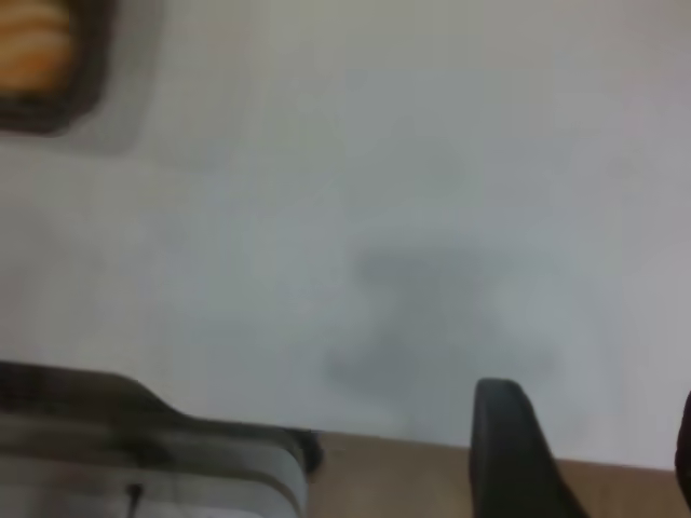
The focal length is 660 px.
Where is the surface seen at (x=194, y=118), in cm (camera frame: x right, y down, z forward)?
(-10.2, -10.2, 46.1)

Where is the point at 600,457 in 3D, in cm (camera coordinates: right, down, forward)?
(19.1, 14.1, 48.4)

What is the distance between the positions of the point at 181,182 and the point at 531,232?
9.97 inches

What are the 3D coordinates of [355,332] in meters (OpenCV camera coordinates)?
(0.011, 0.050, 0.473)

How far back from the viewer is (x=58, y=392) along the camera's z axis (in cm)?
46.5

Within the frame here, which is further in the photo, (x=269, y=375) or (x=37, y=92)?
(x=269, y=375)

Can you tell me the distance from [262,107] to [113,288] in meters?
0.17

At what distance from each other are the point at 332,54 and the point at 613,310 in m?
0.28

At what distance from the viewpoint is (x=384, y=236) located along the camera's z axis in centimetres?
47.3

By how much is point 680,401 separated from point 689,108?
21.5 centimetres

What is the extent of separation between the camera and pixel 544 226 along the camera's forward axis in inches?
18.86

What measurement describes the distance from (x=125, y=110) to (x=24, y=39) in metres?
0.09

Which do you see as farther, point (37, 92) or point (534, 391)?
point (534, 391)

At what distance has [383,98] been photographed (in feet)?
1.54

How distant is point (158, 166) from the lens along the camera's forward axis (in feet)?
1.51

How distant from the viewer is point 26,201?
457 millimetres

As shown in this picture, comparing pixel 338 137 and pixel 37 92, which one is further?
pixel 338 137

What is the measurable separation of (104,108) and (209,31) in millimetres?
90

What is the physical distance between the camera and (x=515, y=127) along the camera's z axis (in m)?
0.47

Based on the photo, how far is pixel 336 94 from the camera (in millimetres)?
467

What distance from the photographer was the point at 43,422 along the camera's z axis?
0.47 meters
